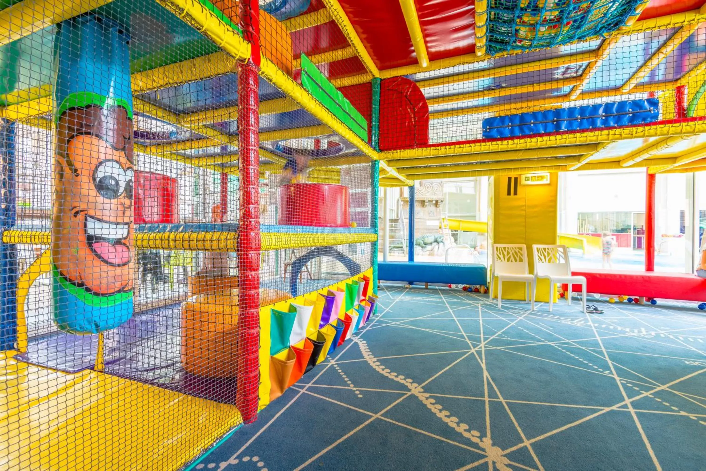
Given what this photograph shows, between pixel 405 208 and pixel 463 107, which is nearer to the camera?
pixel 463 107

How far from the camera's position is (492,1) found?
2188mm

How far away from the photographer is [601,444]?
5.21 feet

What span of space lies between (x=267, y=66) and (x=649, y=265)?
6731 mm

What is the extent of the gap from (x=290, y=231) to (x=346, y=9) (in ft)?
6.92

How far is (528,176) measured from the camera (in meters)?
5.03

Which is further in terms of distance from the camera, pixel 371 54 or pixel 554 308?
pixel 554 308

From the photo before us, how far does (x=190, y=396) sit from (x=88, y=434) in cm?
45

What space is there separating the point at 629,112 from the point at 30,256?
5916 millimetres

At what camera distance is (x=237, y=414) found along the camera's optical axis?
1.67 metres

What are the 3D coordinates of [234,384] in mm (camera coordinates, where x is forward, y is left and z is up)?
(1818, 702, -881)

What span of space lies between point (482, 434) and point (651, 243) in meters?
5.72

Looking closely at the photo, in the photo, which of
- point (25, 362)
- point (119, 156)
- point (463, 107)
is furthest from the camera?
point (463, 107)

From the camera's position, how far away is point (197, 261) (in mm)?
2816

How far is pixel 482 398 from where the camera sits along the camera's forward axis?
2023 millimetres

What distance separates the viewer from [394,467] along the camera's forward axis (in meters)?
1.42

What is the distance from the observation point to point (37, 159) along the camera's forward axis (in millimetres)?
2111

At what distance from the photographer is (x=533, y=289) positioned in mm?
4508

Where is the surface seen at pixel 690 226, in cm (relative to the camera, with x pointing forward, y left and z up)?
(569, -624, 16)

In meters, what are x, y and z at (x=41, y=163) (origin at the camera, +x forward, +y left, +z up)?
(2.39, 2.42, 0.56)

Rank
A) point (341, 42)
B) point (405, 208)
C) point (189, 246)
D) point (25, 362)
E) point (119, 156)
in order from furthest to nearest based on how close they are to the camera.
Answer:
point (405, 208) > point (341, 42) > point (25, 362) > point (189, 246) > point (119, 156)

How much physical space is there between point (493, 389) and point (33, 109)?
14.0 feet

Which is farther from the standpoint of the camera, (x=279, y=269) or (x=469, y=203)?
(x=469, y=203)
